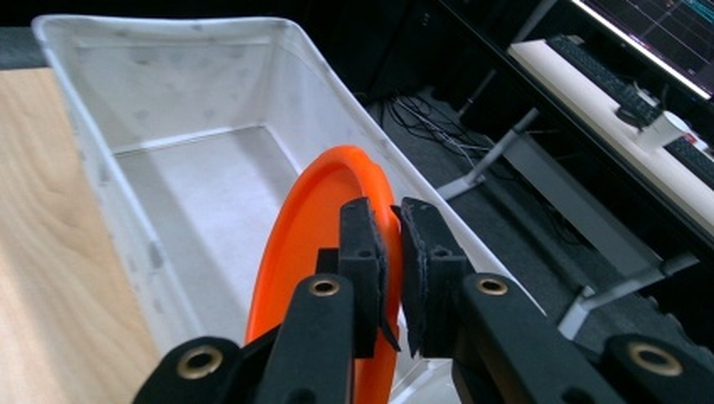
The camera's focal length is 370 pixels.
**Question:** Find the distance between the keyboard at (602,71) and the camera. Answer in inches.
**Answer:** 47.6 inches

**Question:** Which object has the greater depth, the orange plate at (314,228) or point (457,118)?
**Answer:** point (457,118)

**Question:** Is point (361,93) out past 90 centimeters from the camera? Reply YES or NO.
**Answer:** YES

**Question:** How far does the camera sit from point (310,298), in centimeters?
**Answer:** 7.0 centimeters

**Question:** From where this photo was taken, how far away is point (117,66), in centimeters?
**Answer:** 39.4 centimeters

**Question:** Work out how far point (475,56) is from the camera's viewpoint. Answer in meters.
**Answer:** 1.966 meters

